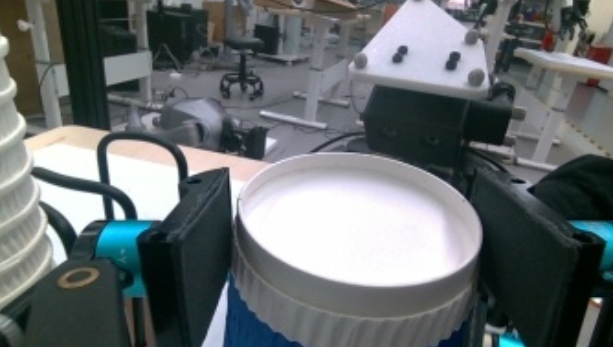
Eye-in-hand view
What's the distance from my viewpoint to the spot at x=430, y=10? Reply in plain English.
The spot at x=430, y=10 sits 0.180 m from the camera.

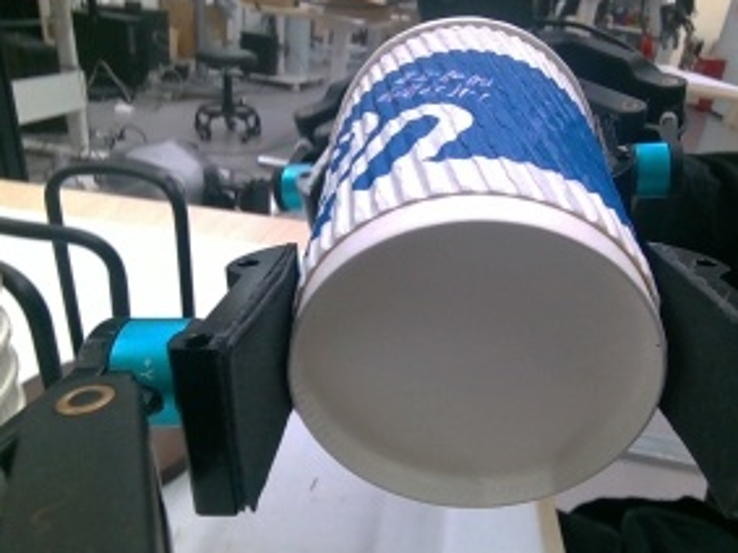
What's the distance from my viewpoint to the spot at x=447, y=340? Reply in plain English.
The spot at x=447, y=340 sits 0.079 m from the camera.

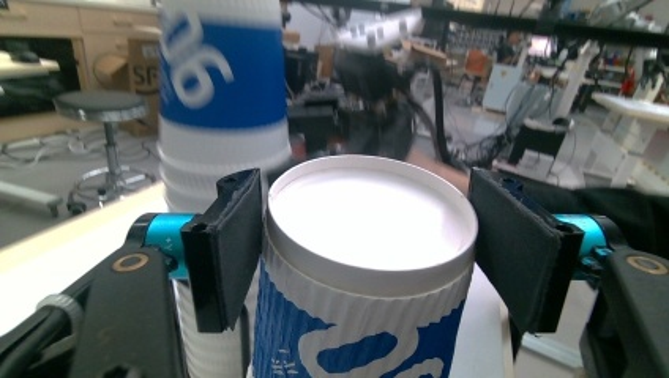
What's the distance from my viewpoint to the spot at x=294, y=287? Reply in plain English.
The spot at x=294, y=287 sits 0.080 m from the camera.

